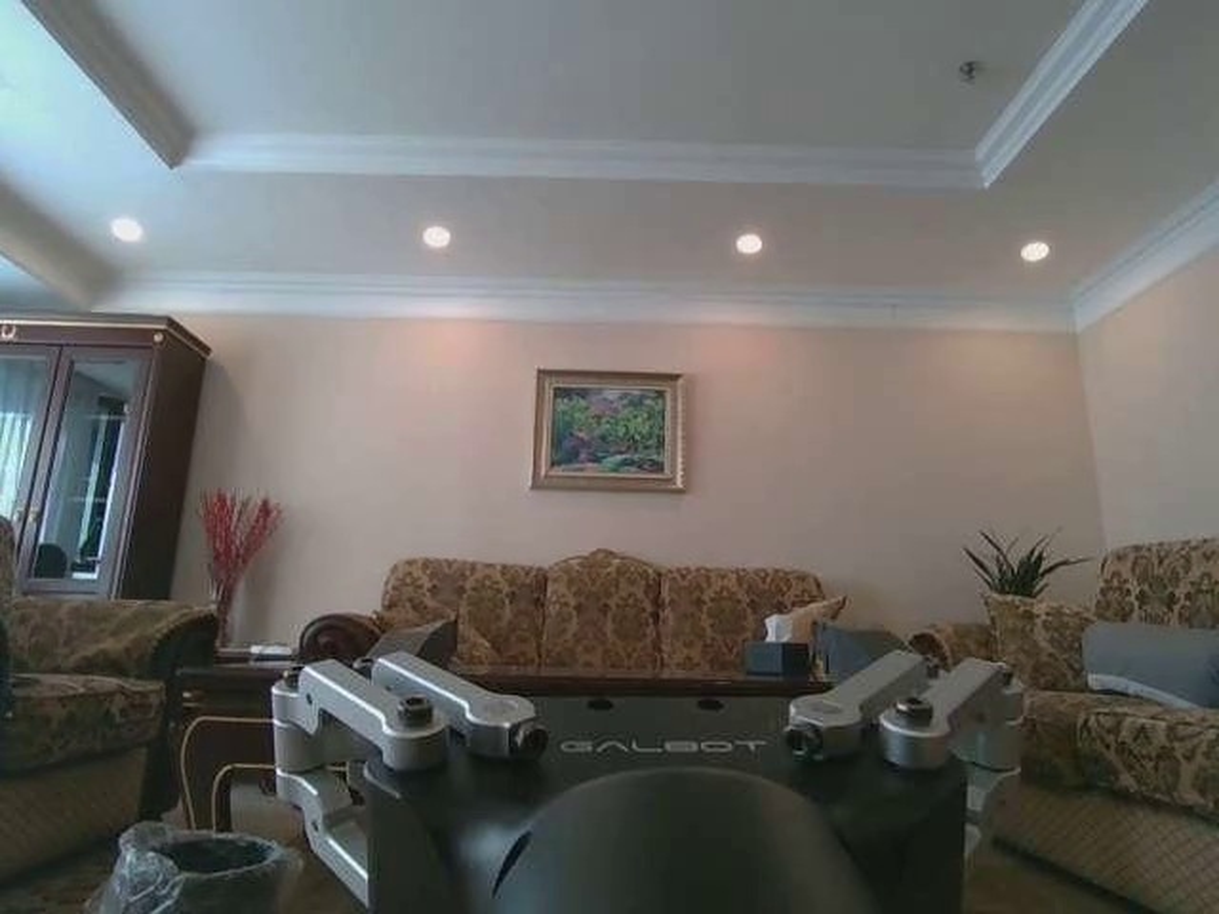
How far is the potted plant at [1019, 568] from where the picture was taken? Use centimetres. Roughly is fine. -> 340 cm
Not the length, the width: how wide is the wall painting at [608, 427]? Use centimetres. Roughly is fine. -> 77 cm
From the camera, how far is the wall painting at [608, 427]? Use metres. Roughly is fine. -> 3.86 m
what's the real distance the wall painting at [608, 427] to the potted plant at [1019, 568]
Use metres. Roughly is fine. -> 2.06 m
